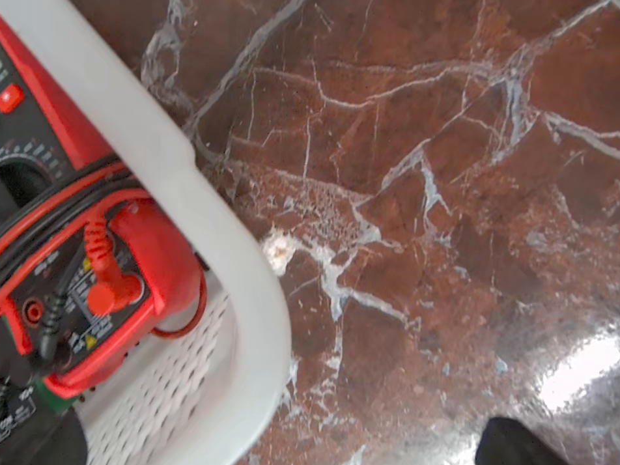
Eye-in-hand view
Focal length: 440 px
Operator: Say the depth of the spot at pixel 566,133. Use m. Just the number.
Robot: 0.195
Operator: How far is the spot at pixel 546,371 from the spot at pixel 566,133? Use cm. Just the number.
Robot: 9.9
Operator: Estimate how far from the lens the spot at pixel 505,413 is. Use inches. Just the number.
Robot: 8.6
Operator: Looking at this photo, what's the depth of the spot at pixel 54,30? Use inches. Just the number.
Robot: 4.3
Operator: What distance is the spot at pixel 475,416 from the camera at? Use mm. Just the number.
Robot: 221
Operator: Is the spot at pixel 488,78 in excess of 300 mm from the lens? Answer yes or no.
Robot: No.
